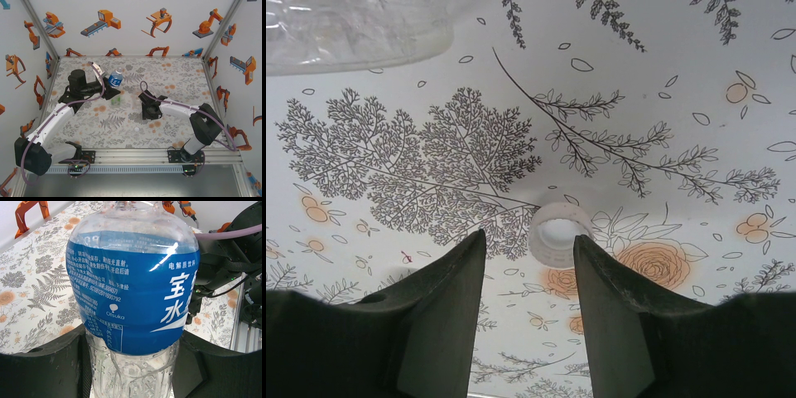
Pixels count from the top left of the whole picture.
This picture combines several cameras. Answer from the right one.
the white bottle cap at (x=560, y=232) depth value	15.3 centimetres.
the white bottle cap at (x=560, y=232) offset from gripper (L/R)	Right by 1.5 centimetres.
